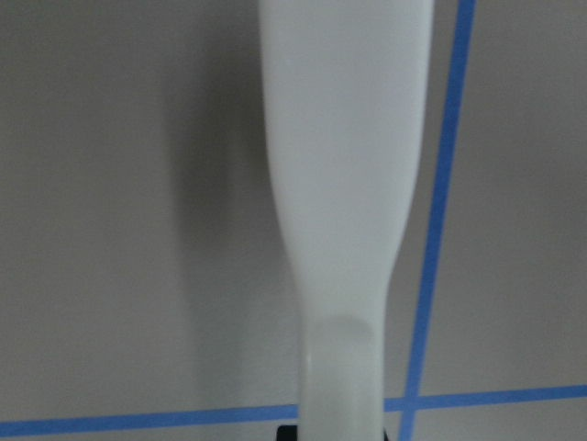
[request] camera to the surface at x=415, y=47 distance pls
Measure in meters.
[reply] 0.111 m.
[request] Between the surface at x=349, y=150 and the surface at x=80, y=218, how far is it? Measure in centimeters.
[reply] 17.7 cm.
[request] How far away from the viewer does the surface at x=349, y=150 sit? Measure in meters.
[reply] 0.110 m.
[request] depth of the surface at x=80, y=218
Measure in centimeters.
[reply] 22.9 cm.
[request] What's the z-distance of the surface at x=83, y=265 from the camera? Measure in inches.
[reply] 9.2 in.
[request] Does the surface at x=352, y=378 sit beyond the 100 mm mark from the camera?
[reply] Yes.
